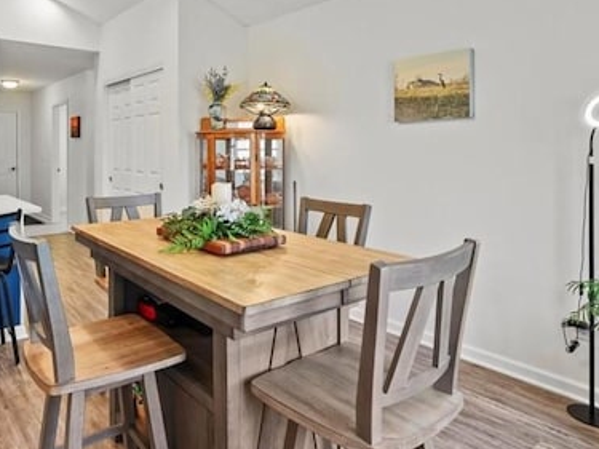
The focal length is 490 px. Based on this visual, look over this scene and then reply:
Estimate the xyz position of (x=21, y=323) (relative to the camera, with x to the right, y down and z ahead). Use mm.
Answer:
(-2020, 718, 3444)

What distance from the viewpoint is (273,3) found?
417cm

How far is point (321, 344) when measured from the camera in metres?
1.81

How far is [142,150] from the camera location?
5.09 m

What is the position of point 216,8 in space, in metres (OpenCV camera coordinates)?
(-0.78, -2.02, 4.45)

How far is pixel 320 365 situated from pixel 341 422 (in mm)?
318

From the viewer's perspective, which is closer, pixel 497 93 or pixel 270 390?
pixel 270 390

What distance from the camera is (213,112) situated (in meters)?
4.33

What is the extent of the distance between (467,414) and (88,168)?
5.80 meters

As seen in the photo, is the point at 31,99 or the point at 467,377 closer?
the point at 467,377

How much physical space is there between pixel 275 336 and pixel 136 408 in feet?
2.81

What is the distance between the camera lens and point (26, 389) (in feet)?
8.85

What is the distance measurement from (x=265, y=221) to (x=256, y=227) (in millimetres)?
106

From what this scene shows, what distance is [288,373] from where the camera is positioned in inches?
61.7

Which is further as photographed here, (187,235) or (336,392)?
(187,235)

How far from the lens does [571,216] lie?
9.32 ft

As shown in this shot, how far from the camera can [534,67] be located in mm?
2885

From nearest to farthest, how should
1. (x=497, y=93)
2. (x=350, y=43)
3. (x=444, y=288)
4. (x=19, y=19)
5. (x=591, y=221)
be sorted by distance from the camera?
(x=444, y=288) → (x=591, y=221) → (x=497, y=93) → (x=350, y=43) → (x=19, y=19)

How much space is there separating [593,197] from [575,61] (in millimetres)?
722

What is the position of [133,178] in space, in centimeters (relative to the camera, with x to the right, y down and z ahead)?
(-187, -52, 535)

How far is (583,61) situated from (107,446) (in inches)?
119

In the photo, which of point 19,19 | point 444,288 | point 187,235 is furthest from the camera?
point 19,19

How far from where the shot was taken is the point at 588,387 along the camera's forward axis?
9.27 ft
